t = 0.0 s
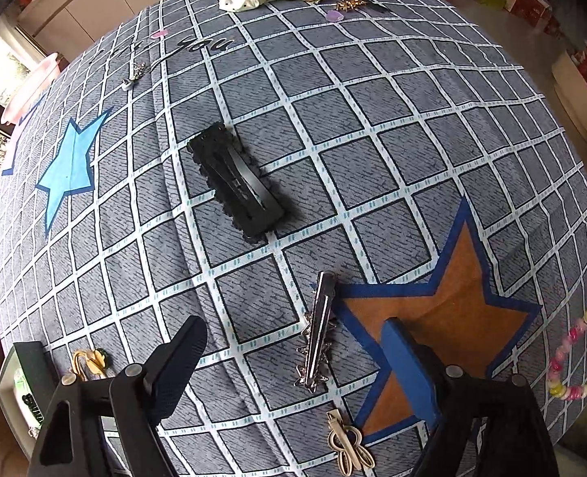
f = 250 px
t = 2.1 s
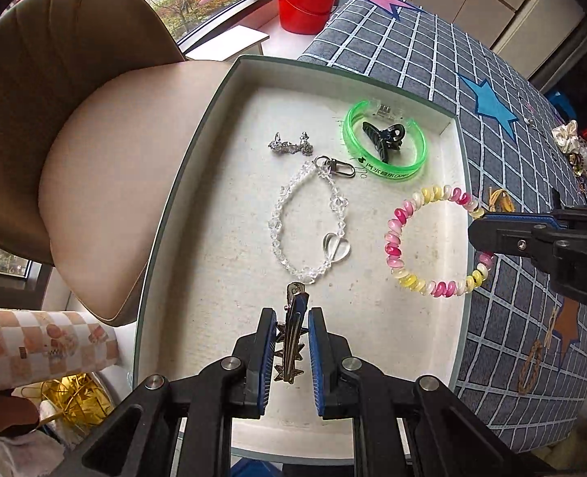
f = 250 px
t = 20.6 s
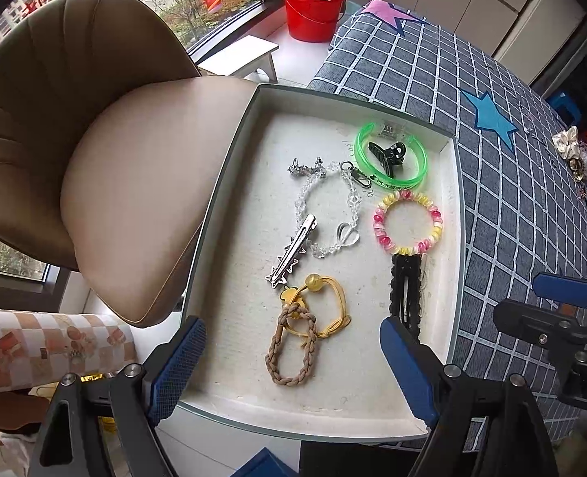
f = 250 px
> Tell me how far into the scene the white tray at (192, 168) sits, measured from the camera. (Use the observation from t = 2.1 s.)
15.9 cm
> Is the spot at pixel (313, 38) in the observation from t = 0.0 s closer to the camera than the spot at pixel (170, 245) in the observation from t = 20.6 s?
yes
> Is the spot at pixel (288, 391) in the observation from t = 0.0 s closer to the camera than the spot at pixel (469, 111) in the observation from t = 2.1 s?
yes
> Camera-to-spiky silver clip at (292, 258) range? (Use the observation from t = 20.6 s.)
19.7 cm
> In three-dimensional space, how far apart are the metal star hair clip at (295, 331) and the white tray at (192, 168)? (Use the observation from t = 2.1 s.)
12.4 cm
